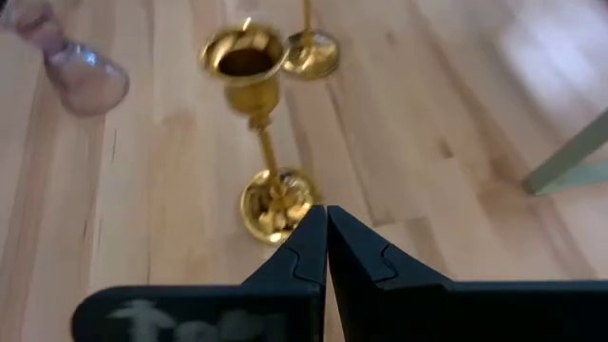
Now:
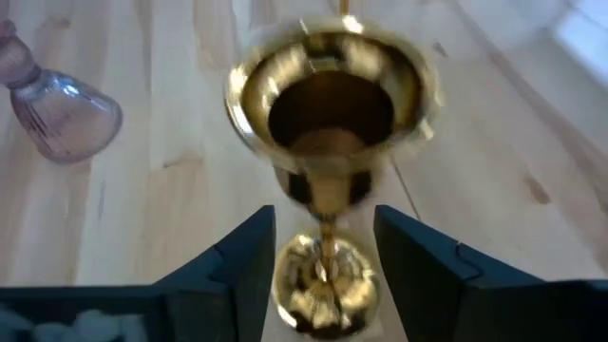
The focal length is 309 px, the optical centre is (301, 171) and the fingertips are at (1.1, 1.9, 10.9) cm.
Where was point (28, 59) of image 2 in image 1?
[60, 33]
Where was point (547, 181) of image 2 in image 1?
[453, 143]
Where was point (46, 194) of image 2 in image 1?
[70, 139]
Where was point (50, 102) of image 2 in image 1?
[73, 66]
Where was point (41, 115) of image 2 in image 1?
[66, 76]
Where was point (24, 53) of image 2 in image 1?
[57, 28]
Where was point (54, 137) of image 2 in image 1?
[76, 94]
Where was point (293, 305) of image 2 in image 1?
[260, 224]
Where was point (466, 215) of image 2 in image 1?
[389, 163]
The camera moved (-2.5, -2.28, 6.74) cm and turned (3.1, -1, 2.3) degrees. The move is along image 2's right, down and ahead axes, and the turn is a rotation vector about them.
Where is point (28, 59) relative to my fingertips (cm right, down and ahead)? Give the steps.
Same point in image 1: (60, 33)
Lens distortion: small
Corrected for the turn = (60, 33) rotated by (-3.1, 1, -2.3) degrees = (69, 63)
Shift in x = 69 - 28 = 41 px
Pixels from centre = 69 - 301 = -232 px
Depth = (focal length * move right - pixels from centre * move ahead) / shift = (309 * (-2.5) - (-232) * 6.74) / 41 = (-772.5 - (-1563.68)) / 41 = 791.18 / 41 = 19.3 cm
Right of the camera: about -17.3 cm
Down from the camera: about -7.0 cm
From the fingertips = (right, down, depth) - fingertips = (-17.3, -7.0, 19.3) - (1.1, 1.9, 10.9) = (-18.4, -8.9, 8.4) cm
Is that point where the fingertips would close? no
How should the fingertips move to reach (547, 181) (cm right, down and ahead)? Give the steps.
Same point in image 1: (453, 143)
Lens distortion: small
Corrected for the turn = (453, 143) rotated by (-3.1, 1, -2.3) degrees = (458, 153)
Shift in x = 458 - 547 = -89 px
Pixels from centre = 458 - 301 = 157 px
Depth = (focal length * move right - pixels from centre * move ahead) / shift = (309 * (-2.5) - 157 * 6.74) / (-89) = (-772.5 - 1058.18) / (-89) = -1830.68 / (-89) = 20.6 cm
Right of the camera: about 16.7 cm
Down from the camera: about 0.7 cm
From the fingertips = (right, down, depth) - fingertips = (16.7, 0.7, 20.6) - (1.1, 1.9, 10.9) = (15.6, -1.2, 9.7) cm
Is that point where the fingertips would close? no
